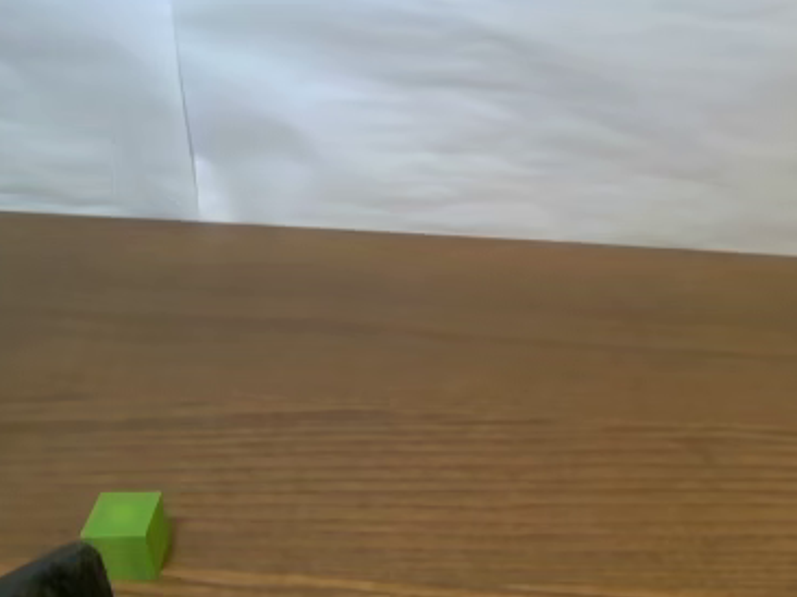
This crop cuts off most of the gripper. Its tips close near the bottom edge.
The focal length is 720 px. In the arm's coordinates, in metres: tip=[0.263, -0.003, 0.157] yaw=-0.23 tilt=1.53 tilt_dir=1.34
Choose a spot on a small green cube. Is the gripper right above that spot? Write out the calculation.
Small green cube: pixel (127, 526)
Spot straight below the gripper: below the picture
Gap right in the picture ≈ -0.133 m
Gap up in the picture ≈ 0.146 m
Picture right, in the arm's axes = (cos(yaw), sin(yaw)) = (cos(-0.23), sin(-0.23)) = (0.974, -0.228)
Picture up, in the arm's axes = (-sin(yaw), cos(yaw)) = (0.228, 0.974)
Move = gap right × picture right + gap up × picture up = -0.133 × (0.974, -0.228) + 0.146 × (0.228, 0.974) = (-0.096, 0.173) m
New position = tip + move = (0.263, -0.003) + (-0.096, 0.173) = (0.167, 0.170) m
Distance to move = √((-0.096)² + 0.173²) = 0.198 m
Lined up (within 0.02 m)? 0.198 ≥ 0.02, so no
